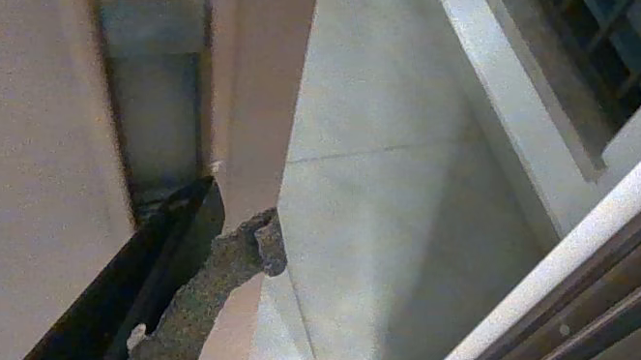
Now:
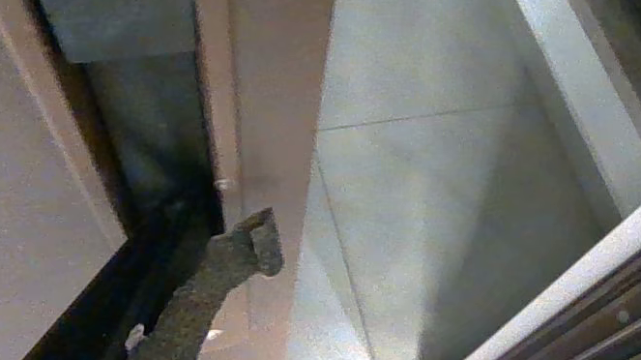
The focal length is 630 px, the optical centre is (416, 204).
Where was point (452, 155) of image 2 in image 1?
[400, 188]
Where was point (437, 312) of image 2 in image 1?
[387, 342]
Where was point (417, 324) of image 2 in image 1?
[368, 356]
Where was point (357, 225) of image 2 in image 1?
[307, 258]
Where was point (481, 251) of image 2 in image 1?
[430, 281]
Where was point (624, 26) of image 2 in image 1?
[560, 65]
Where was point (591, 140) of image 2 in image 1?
[533, 173]
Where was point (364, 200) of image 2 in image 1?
[313, 234]
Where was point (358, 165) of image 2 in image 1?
[307, 198]
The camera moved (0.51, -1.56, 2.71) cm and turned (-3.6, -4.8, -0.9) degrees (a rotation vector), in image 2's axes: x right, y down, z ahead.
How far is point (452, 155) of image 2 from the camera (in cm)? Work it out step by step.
Match in image 1: (400, 188)
Lens distortion: small
Without the rotation = (400, 188) rotated by (3.6, 4.8, 0.9) degrees = (453, 148)
Parallax in y = 148 − 155 = -7 px, too small to triangulate
Depth ≈ 140.5 cm
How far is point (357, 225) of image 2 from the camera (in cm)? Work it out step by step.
Match in image 1: (307, 258)
Lens distortion: small
Without the rotation = (307, 258) rotated by (3.6, 4.8, 0.9) degrees = (360, 217)
Parallax in y = 217 − 225 = -8 px, too small to triangulate
Depth ≈ 128.9 cm
